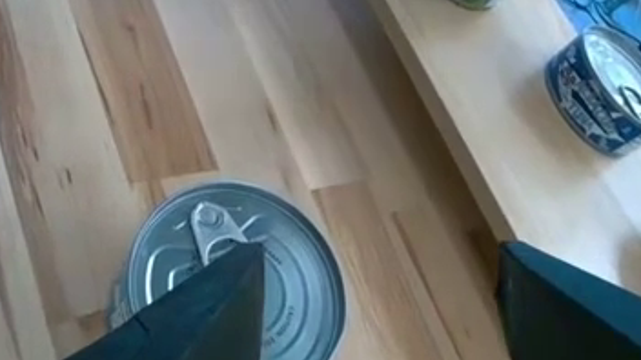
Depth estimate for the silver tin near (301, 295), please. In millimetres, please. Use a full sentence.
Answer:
The silver tin near (301, 295) is at a depth of 232 millimetres.
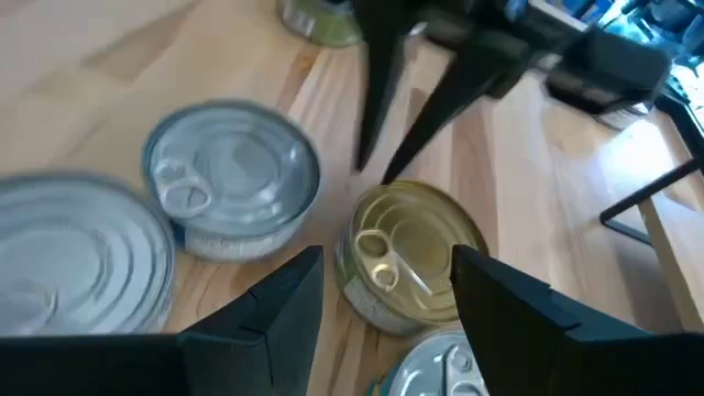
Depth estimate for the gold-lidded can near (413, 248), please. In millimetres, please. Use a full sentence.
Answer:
The gold-lidded can near (413, 248) is at a depth of 191 millimetres.
